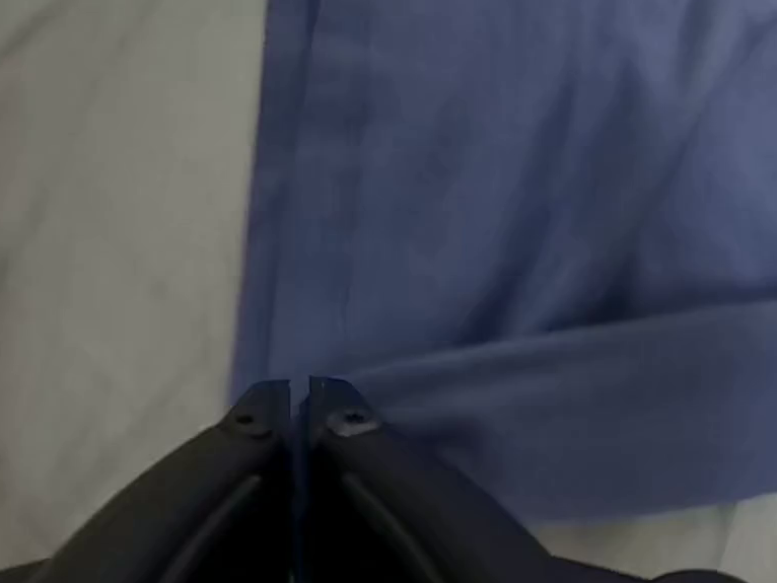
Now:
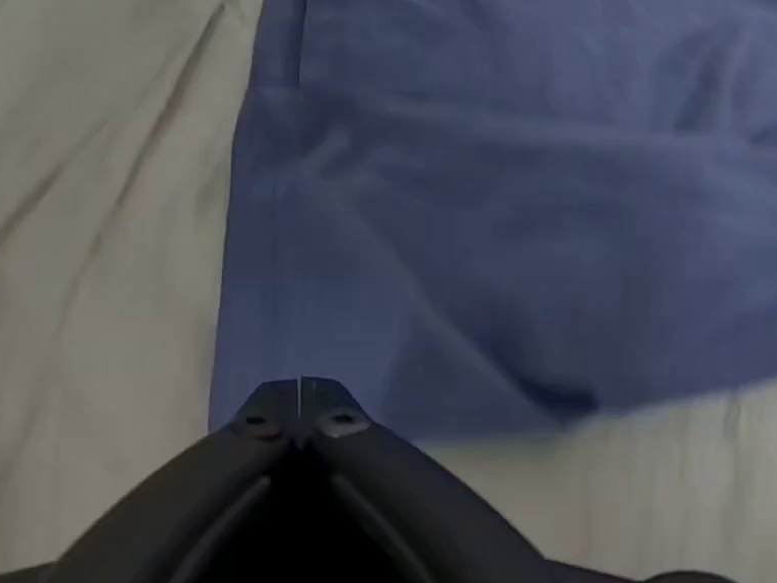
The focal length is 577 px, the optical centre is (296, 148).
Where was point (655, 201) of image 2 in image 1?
[682, 50]
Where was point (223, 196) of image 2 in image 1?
[255, 4]
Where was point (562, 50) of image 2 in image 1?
out of view
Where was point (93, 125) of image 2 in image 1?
out of view
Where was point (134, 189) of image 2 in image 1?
out of view
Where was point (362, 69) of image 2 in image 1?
out of view
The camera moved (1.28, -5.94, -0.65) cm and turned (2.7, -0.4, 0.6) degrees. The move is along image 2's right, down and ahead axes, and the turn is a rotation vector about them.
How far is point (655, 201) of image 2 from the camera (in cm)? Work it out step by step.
Match in image 1: (682, 50)
Lens distortion: too large to triangulate
Estimated depth ≈ 22.6 cm
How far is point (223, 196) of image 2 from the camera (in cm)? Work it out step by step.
Match in image 1: (255, 4)
Lens distortion: small
Without the rotation = (255, 4) rotated by (-2.7, 0.4, -0.6) degrees = (258, 33)
Parallax in y = 33 − 196 = -163 px
Pixels from centre = 33 − 148 = -115 px
Depth = (focal length × move down − pixels from centre × move ahead) / parallax = (577 × (-5.94) − (-115) × (-0.65)) / (-163) = (-3427.38 − 74.75) / (-163) = -3502.13 / (-163) = 21.5 cm
